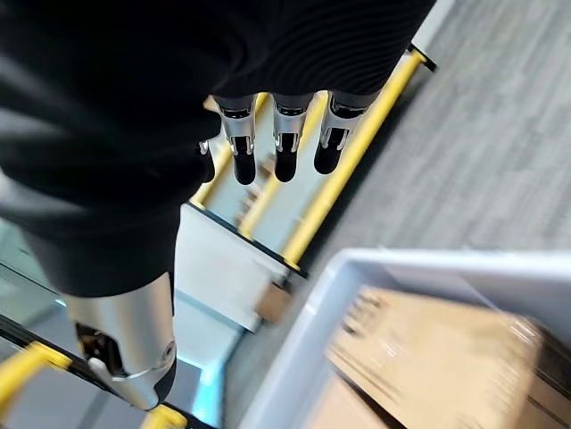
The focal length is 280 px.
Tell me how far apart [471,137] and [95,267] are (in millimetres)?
1295

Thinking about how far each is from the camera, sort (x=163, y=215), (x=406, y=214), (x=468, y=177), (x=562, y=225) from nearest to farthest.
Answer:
(x=163, y=215)
(x=562, y=225)
(x=468, y=177)
(x=406, y=214)

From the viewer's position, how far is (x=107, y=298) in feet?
0.216

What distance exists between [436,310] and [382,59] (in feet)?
1.003

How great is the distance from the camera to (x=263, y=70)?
7.5 cm

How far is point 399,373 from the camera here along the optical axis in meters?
0.311

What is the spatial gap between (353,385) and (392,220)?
0.960 metres

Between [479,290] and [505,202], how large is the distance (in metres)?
0.711

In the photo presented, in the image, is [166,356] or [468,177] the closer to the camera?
[166,356]

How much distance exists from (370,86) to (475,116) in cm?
130.1

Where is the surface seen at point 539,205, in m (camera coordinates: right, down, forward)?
(0.663, -0.059, 0.696)

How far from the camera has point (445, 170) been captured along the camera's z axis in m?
1.078

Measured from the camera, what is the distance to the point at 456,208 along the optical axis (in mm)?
929

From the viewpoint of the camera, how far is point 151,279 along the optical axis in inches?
2.71

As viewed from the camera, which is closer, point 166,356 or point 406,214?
point 166,356

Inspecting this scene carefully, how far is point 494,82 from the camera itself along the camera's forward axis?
1.076 m

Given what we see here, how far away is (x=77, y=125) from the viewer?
0.144 ft

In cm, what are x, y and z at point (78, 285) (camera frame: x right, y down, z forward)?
(-4.3, 1.3, 6.2)

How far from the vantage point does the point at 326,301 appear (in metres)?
0.491

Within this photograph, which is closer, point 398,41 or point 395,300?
point 398,41

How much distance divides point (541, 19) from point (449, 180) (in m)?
0.694

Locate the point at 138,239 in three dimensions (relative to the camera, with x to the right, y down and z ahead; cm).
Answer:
(-2.9, 0.2, 6.1)

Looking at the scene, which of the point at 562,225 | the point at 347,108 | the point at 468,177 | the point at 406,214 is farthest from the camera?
the point at 406,214
